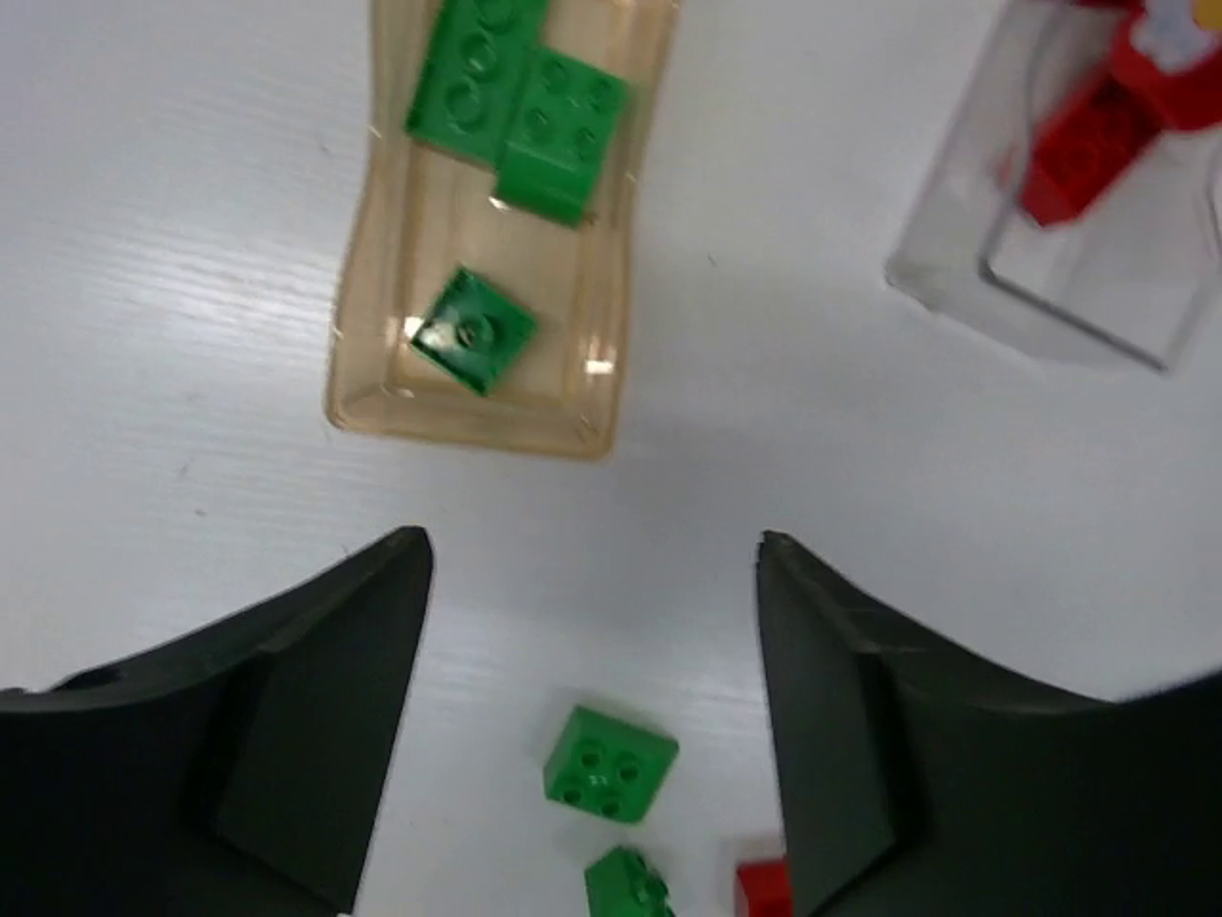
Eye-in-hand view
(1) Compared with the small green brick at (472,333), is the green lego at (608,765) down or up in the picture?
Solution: down
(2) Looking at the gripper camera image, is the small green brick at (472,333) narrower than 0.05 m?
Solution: yes
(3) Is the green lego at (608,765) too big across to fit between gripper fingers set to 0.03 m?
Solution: yes
